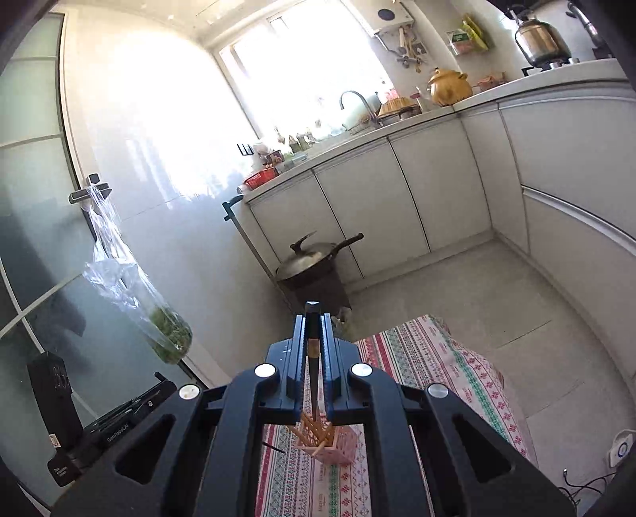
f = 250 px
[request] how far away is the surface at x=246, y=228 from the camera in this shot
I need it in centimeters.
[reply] 121.8 cm
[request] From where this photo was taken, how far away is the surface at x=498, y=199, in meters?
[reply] 0.898 m
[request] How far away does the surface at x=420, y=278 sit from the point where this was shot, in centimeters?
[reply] 123.1 cm
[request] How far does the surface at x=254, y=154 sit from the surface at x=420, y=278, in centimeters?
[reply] 137.2 cm
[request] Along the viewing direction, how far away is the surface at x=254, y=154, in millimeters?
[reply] 1602 mm
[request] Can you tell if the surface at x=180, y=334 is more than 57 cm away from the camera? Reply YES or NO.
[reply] NO
